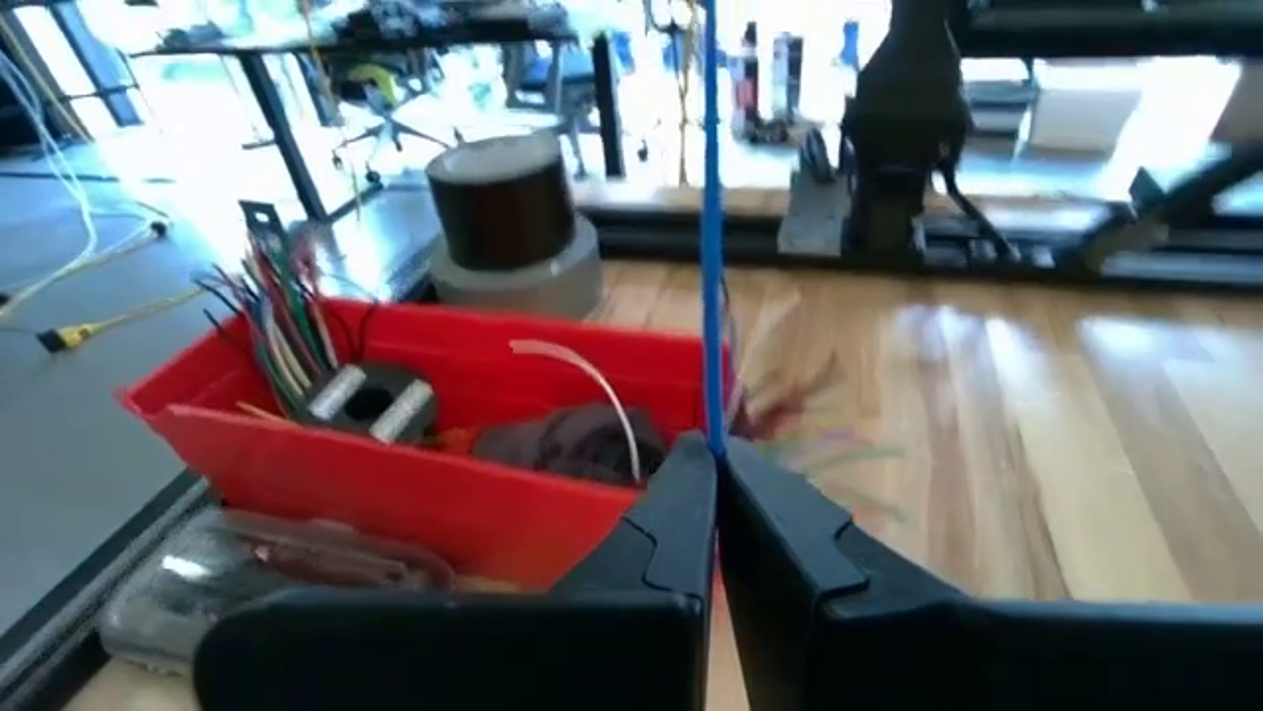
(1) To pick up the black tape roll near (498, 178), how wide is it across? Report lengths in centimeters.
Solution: 9.0 centimeters or so.
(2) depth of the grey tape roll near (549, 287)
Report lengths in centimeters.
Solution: Estimated at 44.2 centimeters.
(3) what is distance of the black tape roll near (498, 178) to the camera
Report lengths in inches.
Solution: The black tape roll near (498, 178) sits about 16.4 inches away.
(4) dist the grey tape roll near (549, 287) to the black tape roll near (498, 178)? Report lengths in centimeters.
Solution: My estimate is 7.9 centimeters.
